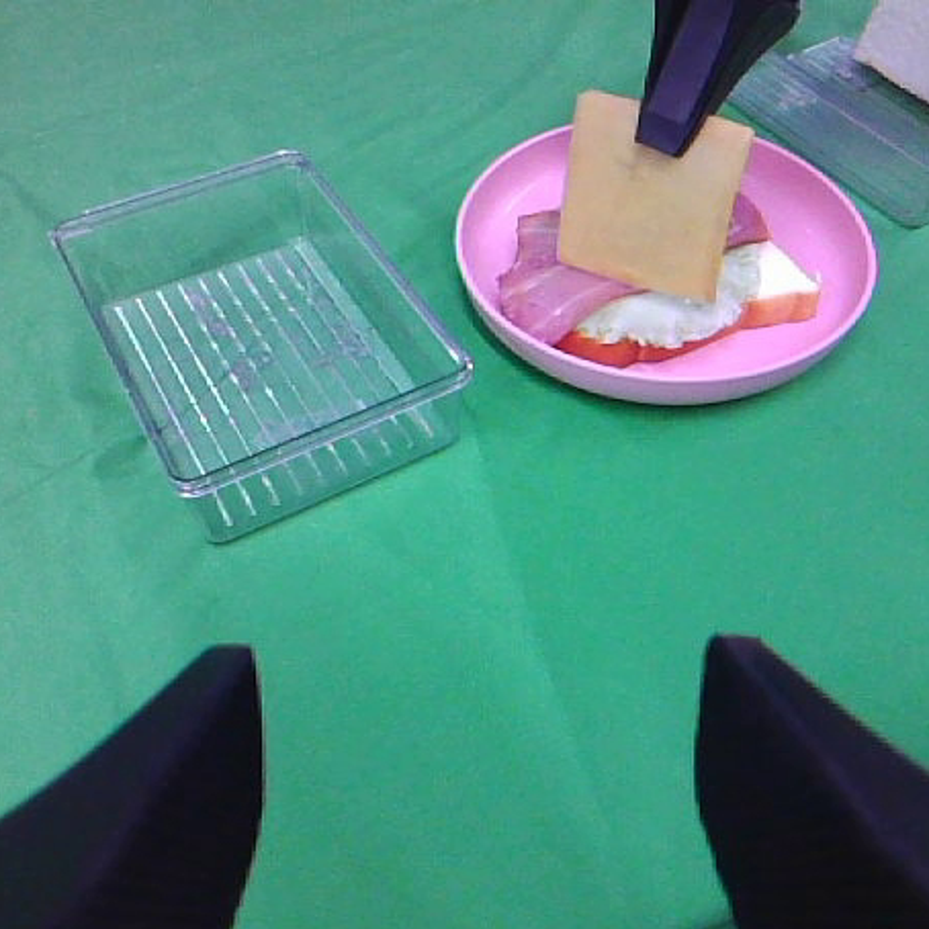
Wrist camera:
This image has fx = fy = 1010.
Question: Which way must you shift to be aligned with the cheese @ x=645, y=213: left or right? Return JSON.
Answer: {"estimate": "right"}

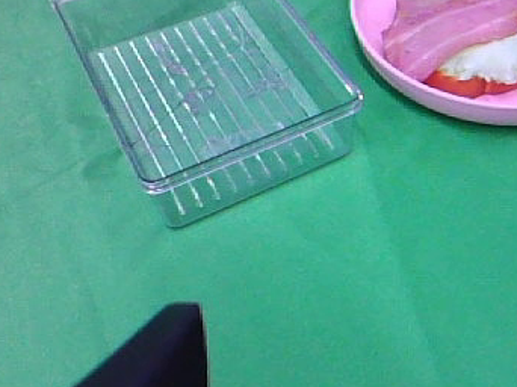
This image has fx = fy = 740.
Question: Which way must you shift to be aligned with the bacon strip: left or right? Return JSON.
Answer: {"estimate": "right"}

